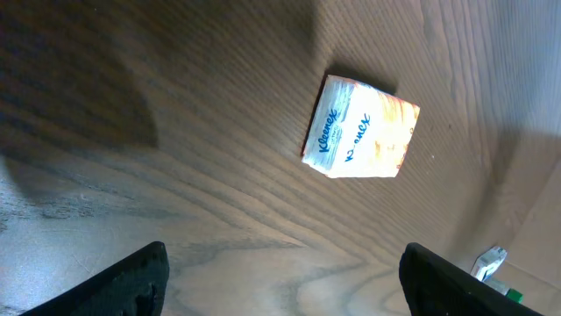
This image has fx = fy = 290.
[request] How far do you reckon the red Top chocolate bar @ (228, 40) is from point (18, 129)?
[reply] I don't see a red Top chocolate bar.
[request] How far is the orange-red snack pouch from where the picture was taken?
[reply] I don't see an orange-red snack pouch.
[request] Can you see the small Kleenex tissue pack?
[reply] yes
